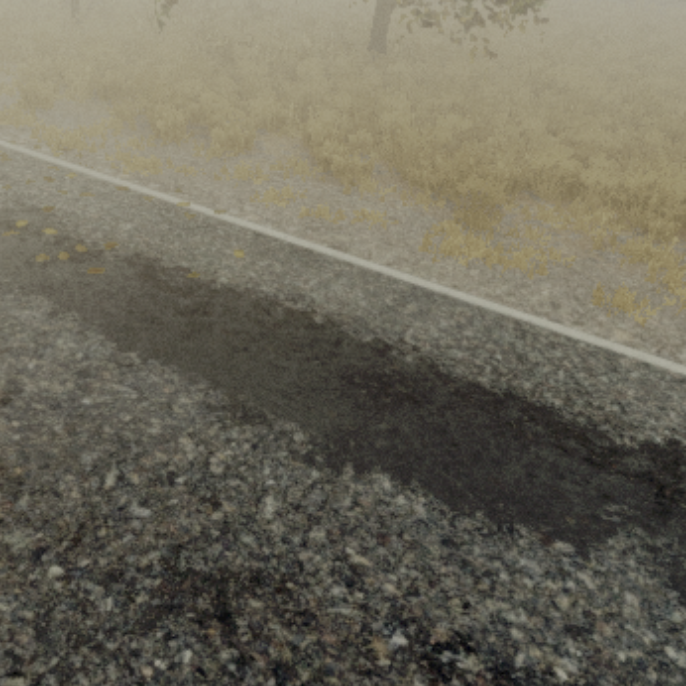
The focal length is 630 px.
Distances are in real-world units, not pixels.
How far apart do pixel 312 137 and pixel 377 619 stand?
7114 mm

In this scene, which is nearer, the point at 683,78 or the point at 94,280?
the point at 94,280

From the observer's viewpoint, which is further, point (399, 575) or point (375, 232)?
point (375, 232)

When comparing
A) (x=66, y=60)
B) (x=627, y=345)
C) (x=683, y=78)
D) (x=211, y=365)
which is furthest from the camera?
(x=683, y=78)

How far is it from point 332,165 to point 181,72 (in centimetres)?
442

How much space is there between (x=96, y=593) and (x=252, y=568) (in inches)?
30.3

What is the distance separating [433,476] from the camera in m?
3.96

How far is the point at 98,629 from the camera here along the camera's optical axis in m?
2.94

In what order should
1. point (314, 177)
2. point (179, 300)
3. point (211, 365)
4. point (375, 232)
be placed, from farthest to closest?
point (314, 177) > point (375, 232) > point (179, 300) > point (211, 365)

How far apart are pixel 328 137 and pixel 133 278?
4664 mm

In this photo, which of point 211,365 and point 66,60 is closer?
point 211,365

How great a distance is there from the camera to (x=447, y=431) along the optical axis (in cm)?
432

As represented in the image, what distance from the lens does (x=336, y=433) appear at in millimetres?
4168

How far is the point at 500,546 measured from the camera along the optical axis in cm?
361

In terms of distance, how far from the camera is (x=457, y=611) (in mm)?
3257

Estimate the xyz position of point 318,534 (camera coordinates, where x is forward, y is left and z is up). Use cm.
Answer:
(352, 15, -102)

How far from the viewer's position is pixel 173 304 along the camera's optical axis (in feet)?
17.1

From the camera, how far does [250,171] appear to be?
820 centimetres

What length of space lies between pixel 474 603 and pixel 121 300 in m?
3.51

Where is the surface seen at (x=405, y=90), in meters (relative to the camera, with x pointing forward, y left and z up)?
(11.30, -1.09, 4.59)

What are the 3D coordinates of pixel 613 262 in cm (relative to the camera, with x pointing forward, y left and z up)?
(719, -293, 91)

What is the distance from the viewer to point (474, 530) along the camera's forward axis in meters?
3.68

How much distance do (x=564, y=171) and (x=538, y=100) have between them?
4565 millimetres
